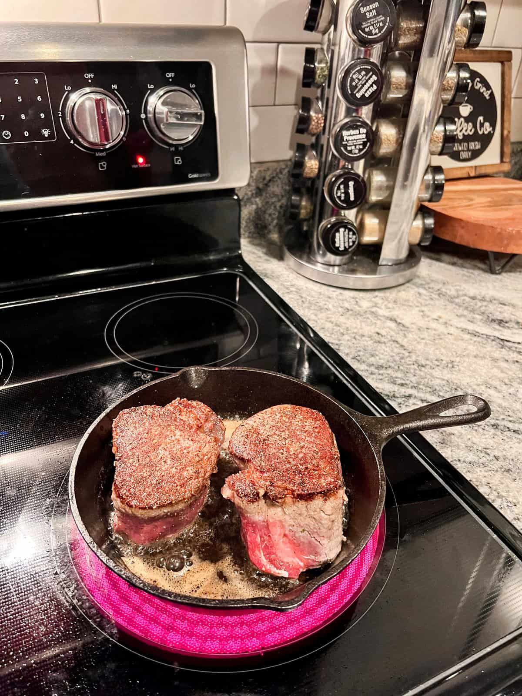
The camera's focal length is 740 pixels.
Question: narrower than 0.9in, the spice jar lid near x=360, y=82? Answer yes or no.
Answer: no

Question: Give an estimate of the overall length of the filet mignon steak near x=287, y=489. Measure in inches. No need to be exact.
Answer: 5in

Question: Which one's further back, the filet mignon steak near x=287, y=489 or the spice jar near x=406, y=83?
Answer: the spice jar

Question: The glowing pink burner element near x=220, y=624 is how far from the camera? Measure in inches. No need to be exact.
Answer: 19in

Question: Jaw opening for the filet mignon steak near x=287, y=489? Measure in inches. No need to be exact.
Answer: 3in

